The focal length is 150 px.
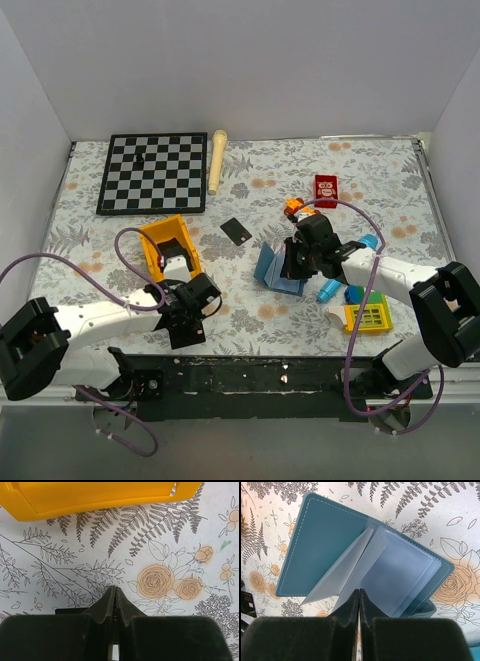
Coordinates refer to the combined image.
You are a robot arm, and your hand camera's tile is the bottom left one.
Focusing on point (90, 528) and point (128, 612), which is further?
point (90, 528)

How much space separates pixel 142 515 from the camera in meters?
0.13

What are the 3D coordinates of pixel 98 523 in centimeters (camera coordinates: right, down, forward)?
(-1.6, -4.3, 12.8)

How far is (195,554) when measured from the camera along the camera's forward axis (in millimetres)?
147

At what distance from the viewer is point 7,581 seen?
13.8cm

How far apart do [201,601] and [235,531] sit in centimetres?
8.0

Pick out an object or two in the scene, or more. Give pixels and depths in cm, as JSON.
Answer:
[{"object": "black card", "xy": [71, 611], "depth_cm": 15.3}]

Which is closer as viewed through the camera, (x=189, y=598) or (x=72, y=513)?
(x=72, y=513)

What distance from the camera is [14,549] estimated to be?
0.423 feet

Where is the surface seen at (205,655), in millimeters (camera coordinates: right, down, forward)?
(18, 17, 29)

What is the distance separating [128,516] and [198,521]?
66 millimetres

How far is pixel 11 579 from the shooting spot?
0.14 metres

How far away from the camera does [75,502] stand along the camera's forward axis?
91 mm

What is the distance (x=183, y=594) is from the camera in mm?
162

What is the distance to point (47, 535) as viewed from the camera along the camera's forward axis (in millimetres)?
128

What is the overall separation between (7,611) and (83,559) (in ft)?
0.32

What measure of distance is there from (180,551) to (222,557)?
1.88 inches

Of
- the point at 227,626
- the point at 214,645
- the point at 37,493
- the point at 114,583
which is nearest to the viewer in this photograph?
the point at 214,645
